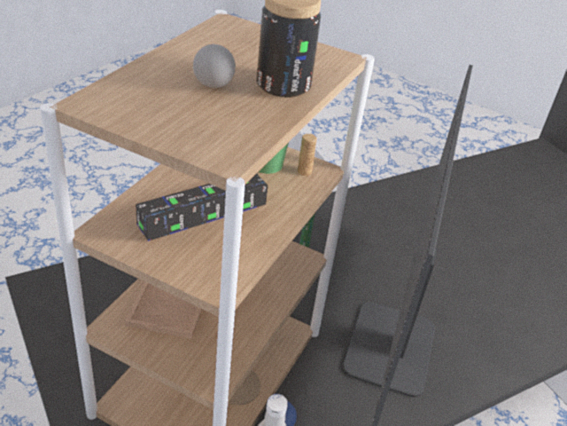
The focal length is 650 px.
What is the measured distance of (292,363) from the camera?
4.323 feet

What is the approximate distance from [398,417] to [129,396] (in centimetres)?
51.6

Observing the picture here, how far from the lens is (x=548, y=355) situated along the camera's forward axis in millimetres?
1419

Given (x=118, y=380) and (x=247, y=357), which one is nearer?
(x=247, y=357)

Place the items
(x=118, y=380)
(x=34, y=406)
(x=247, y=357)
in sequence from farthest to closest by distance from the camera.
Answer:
1. (x=34, y=406)
2. (x=118, y=380)
3. (x=247, y=357)

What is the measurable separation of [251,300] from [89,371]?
0.986 feet

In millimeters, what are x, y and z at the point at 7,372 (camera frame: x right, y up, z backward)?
(-954, -550, -2230)

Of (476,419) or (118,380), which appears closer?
(118,380)

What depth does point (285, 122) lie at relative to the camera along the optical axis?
820 millimetres

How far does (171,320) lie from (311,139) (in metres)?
0.383

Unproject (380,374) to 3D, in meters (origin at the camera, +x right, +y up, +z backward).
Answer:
(0.198, -0.329, -1.320)

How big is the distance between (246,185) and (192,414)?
47.5 centimetres

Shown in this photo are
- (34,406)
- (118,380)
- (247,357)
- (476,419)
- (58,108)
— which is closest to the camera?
(58,108)

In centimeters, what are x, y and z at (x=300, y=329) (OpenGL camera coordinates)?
(3.7, -25.0, -138.2)

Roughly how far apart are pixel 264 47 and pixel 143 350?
520mm

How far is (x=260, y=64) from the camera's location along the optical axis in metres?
0.861

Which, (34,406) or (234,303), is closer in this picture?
(234,303)

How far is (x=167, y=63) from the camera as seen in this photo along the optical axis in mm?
916

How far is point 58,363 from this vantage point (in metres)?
1.273

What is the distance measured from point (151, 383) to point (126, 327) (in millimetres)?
216

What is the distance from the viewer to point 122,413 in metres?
1.182

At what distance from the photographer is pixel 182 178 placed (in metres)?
1.057

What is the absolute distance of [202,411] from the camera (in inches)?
47.32
